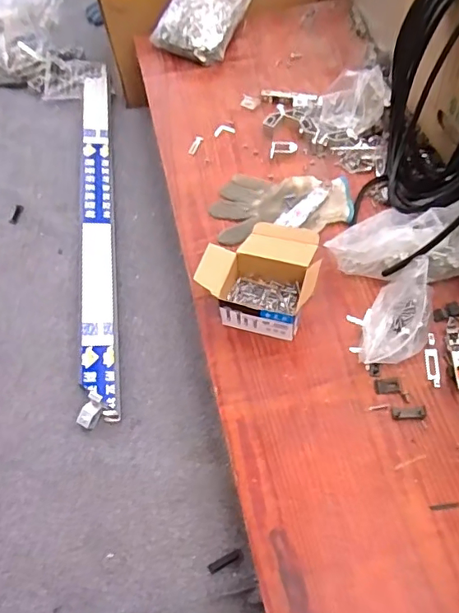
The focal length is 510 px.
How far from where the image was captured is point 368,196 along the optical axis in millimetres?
873

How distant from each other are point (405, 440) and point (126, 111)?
1.06m

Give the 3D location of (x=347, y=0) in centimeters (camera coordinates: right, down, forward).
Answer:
(26.6, -66.6, 121.8)

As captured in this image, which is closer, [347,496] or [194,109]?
[347,496]

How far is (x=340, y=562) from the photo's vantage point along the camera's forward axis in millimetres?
553

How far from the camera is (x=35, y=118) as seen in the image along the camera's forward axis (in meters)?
1.33

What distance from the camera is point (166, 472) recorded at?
2.596 feet

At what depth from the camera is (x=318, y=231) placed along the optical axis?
83.2 cm

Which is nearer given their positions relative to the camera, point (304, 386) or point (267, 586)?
point (267, 586)

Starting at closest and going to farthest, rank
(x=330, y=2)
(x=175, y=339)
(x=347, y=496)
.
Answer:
(x=347, y=496)
(x=175, y=339)
(x=330, y=2)

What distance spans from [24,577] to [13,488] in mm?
139

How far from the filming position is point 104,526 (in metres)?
0.74

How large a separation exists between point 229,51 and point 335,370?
76.6 cm

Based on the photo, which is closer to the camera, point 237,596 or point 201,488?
point 237,596

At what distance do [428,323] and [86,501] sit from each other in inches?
23.06

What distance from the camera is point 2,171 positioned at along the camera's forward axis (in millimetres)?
1231

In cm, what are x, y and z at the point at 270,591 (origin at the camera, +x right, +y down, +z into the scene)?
(4.5, 32.1, 53.4)

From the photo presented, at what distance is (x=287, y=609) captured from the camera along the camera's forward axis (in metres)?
0.52

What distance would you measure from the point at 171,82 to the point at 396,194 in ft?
1.73

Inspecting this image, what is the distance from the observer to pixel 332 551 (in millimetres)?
561

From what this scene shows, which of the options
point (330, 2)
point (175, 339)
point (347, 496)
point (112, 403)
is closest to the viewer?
point (347, 496)

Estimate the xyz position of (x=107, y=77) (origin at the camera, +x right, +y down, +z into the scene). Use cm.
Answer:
(-30.0, -56.0, 139.7)

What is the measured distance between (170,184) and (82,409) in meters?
0.41
